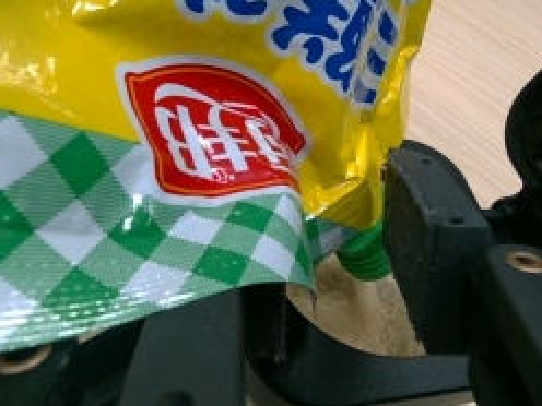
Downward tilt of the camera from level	52°
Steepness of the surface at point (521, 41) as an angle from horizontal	0°
